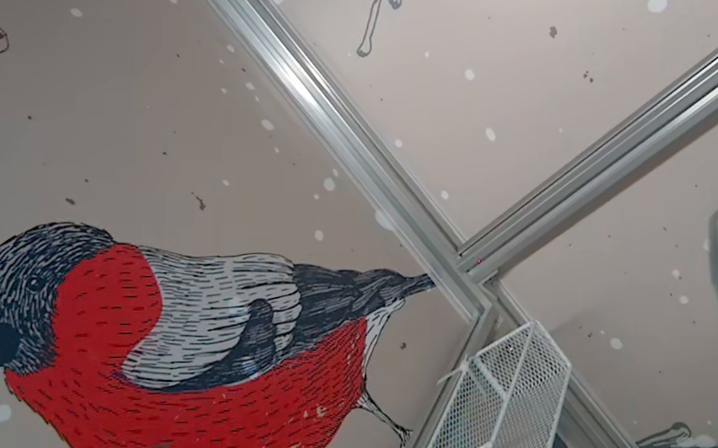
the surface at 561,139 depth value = 591 millimeters
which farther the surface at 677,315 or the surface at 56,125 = The surface at 677,315
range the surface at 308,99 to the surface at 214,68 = 96 millimeters
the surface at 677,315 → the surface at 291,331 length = 385 millimeters
